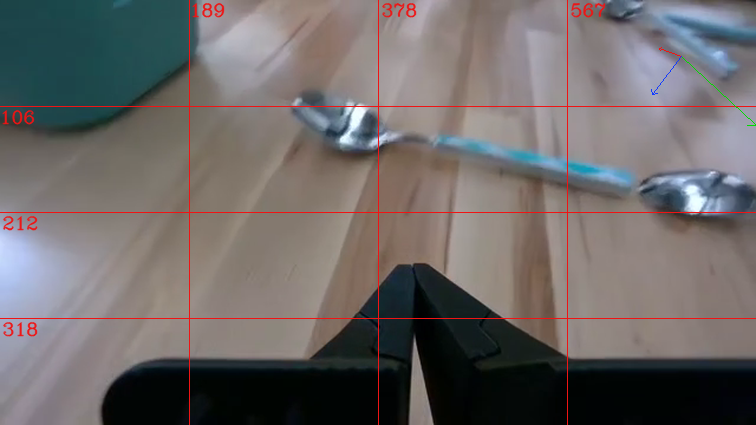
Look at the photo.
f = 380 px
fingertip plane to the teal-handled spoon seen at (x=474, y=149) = 10 cm
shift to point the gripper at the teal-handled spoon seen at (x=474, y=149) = 4 cm right and 2 cm up
